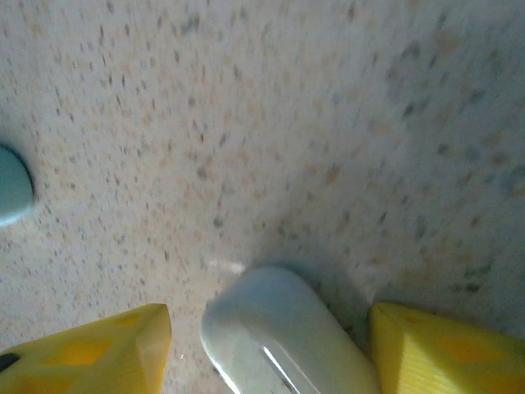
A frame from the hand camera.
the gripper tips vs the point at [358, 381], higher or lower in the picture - higher
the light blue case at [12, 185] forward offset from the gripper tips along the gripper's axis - 6.5 cm
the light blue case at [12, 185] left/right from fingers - 11.7 cm to the left
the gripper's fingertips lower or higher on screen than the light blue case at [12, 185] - lower
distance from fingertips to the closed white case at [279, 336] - 0.6 cm
